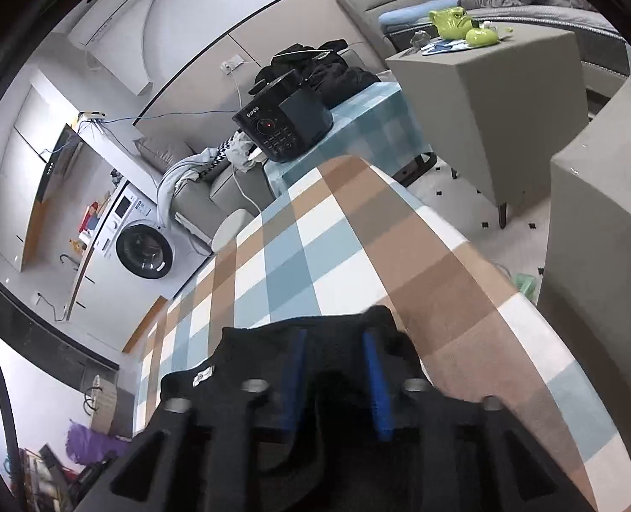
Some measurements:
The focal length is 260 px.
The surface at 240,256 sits 0.45 m from the camera.
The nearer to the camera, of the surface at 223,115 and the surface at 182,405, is the surface at 182,405.
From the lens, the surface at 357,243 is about 0.28 m away.
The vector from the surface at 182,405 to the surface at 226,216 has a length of 1.68 m.
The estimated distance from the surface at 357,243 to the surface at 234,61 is 2.48 m.
